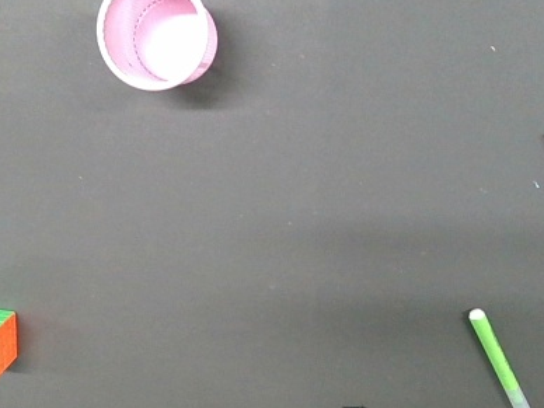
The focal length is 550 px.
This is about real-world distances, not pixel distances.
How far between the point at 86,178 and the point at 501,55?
417mm

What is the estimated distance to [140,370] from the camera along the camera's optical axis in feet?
1.970

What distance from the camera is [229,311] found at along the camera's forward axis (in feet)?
1.910

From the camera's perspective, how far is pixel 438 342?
585mm

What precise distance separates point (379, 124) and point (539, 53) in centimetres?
15.1

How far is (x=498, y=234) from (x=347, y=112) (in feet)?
0.636

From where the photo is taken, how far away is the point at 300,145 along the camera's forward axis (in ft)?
1.785

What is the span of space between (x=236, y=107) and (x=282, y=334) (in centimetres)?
24.5

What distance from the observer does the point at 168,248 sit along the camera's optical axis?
569 mm

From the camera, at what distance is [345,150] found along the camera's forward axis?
54.5 cm

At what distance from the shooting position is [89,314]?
58.7 cm

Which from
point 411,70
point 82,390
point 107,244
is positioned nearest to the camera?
point 411,70

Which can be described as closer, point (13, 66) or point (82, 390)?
point (13, 66)

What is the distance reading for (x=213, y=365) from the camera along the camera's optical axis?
23.47 inches

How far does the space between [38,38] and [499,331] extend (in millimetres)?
556

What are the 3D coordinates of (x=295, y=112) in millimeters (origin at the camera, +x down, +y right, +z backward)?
(-88, 21, -538)

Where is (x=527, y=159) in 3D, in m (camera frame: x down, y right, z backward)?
(-0.042, 0.241, -0.544)

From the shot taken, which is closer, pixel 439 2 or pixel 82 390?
pixel 439 2

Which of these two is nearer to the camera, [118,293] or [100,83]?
[100,83]

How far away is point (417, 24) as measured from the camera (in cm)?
52.0

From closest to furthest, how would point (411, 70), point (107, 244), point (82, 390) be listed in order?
point (411, 70) < point (107, 244) < point (82, 390)

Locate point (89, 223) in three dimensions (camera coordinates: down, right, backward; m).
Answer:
(0.021, -0.196, -0.565)

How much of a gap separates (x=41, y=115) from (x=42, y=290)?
0.194 m
